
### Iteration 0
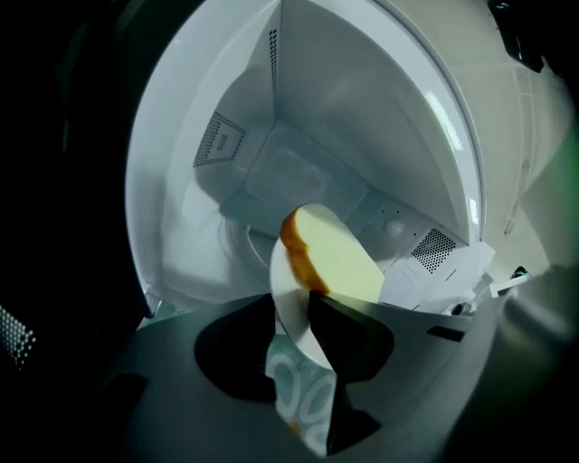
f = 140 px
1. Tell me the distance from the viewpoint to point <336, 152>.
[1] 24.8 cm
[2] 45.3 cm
1
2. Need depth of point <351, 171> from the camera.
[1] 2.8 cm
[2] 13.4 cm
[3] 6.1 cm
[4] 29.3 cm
4
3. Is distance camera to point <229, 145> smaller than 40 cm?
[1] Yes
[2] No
1

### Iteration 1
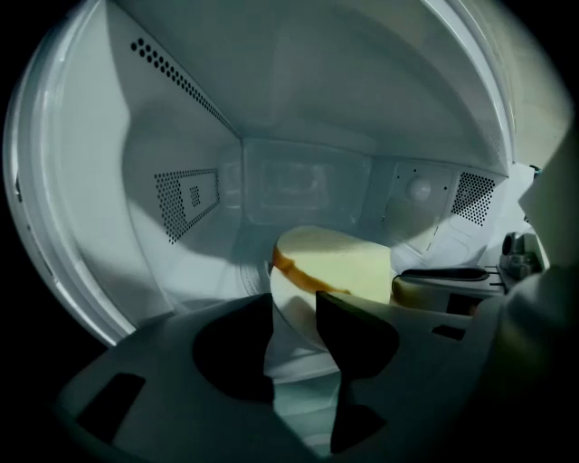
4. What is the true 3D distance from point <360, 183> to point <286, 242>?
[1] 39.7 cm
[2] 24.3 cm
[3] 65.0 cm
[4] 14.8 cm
2
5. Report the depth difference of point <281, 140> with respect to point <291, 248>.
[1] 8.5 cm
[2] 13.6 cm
1
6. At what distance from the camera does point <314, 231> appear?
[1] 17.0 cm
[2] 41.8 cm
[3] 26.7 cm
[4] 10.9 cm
1
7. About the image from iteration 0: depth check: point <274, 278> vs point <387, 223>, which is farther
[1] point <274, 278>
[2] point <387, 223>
2

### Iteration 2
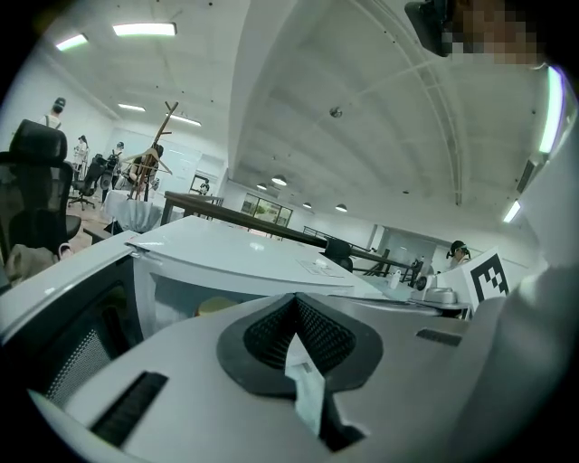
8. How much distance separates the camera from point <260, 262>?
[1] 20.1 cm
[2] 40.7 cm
1
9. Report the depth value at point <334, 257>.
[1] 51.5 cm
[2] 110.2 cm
2
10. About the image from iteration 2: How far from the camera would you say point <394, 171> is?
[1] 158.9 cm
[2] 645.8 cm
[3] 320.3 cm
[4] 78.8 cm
3
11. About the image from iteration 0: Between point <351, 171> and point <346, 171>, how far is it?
1.1 cm
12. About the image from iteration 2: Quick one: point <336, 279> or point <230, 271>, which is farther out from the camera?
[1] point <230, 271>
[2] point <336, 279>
2
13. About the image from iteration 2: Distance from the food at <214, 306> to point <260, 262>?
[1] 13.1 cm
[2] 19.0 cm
2
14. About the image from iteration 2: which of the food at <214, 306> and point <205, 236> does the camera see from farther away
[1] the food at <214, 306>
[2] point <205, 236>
1
